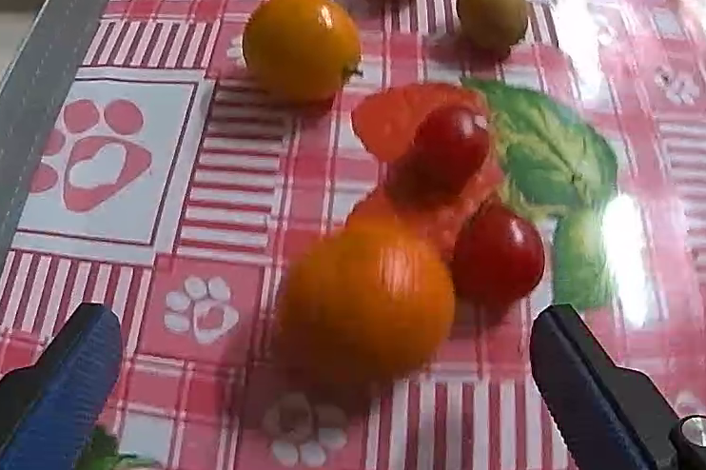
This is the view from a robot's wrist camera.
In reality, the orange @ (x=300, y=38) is 35 mm wide.
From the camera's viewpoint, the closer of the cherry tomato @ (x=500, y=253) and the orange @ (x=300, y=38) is the cherry tomato.
